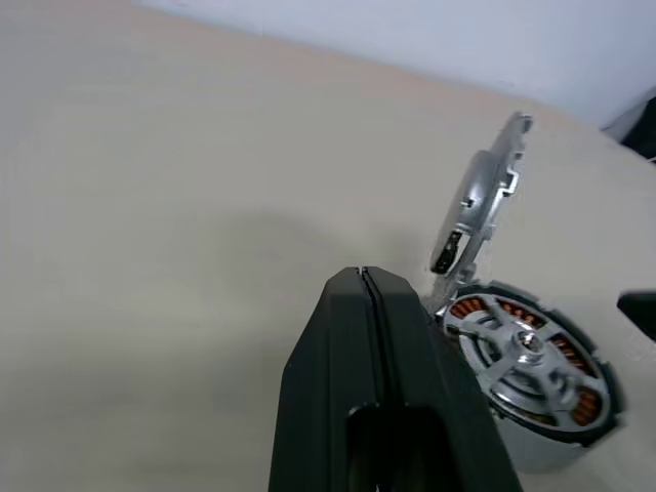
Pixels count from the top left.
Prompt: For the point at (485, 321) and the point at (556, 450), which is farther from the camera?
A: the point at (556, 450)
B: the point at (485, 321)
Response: B

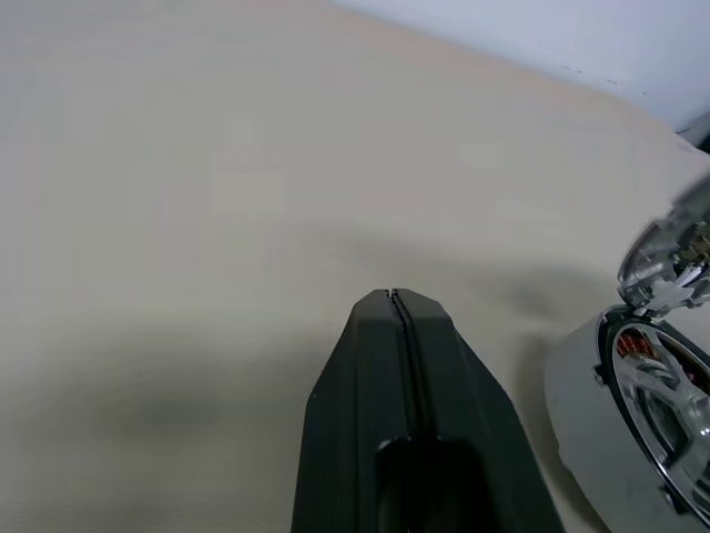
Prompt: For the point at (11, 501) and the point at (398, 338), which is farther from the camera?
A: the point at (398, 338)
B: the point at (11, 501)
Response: B

